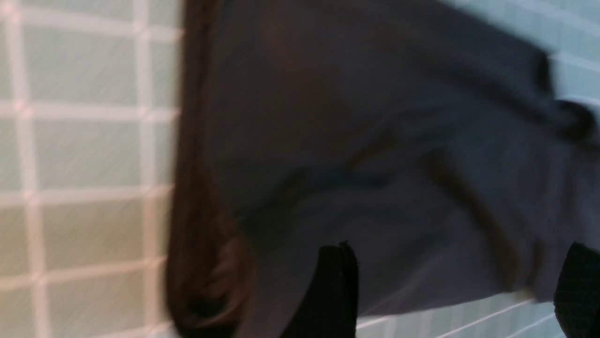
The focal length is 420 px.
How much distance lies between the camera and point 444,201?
366 mm

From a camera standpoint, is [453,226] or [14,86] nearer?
[14,86]

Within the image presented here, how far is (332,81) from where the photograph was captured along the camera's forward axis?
0.28 metres

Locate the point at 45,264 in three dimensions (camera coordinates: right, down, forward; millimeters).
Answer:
(-113, 40, 188)

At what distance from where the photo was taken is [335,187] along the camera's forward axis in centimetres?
29.0

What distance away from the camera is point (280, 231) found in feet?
0.88

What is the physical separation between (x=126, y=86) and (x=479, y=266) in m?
0.35

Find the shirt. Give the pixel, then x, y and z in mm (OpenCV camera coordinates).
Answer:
(375, 140), at (55, -25, 313)

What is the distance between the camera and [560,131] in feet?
1.60

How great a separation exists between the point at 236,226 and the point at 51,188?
0.319ft

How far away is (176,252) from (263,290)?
0.07 metres

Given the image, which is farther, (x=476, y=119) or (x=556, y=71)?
(x=556, y=71)

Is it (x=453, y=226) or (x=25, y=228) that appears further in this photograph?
(x=453, y=226)

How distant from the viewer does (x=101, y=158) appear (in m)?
0.20

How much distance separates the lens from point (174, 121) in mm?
216

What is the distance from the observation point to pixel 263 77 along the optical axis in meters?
0.25

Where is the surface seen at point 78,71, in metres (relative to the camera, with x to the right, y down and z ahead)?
(-0.098, -0.045, 0.187)

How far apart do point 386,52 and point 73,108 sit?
0.21 meters
